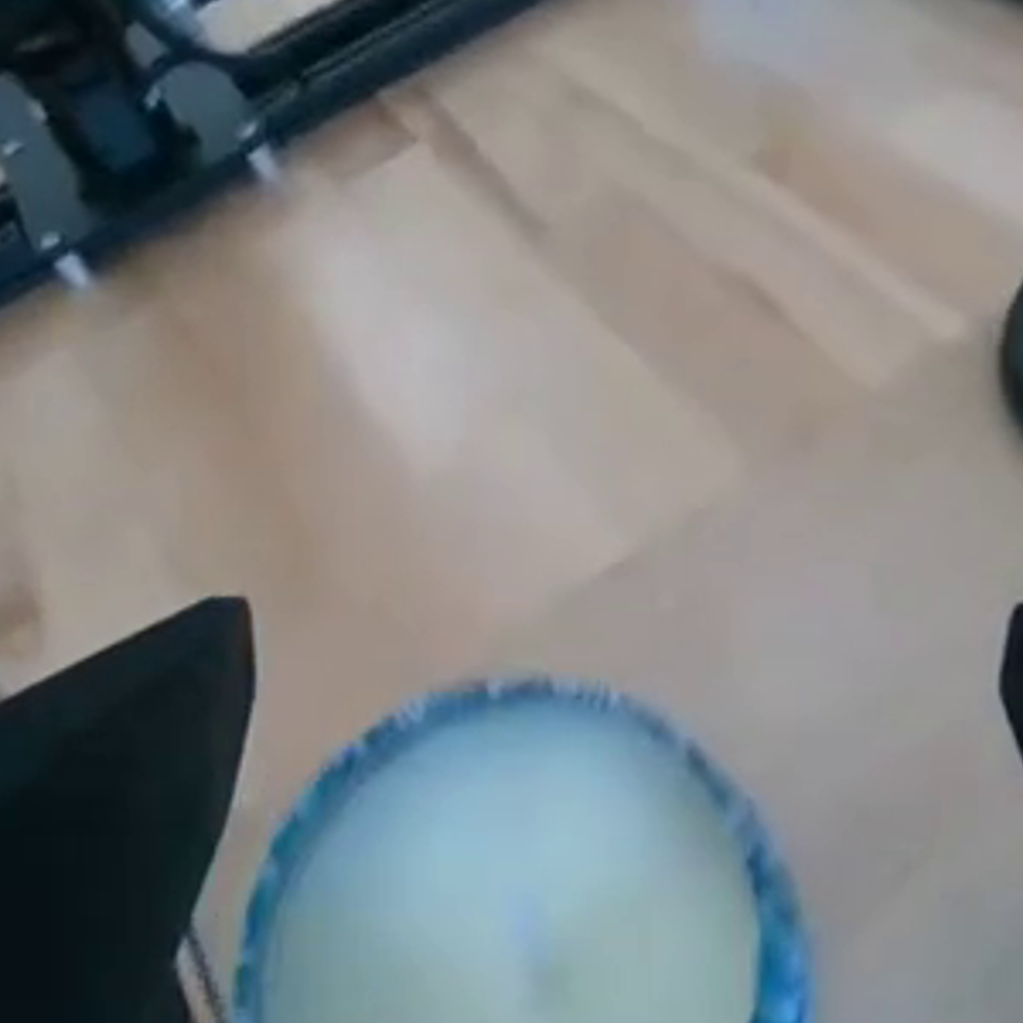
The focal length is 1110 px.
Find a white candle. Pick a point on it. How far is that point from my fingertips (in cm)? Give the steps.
Where the fingertips would meet: at (645, 649), depth ≈ 10.9 cm
White candle: at (516, 895), depth ≈ 12.1 cm
Ahead = object depth − fingertip depth = 12.1 − 10.9 = 1.2 cm
Right of the fingertips ≈ -1.3 cm
Down from the fingertips ≈ 2.9 cm
Distance = √(ahead² + right² + down²) = √(1.2² + (-1.3)² + 2.9²) = 3.4 cm
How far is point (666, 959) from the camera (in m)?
0.113
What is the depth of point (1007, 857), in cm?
13.9
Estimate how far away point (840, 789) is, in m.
0.150
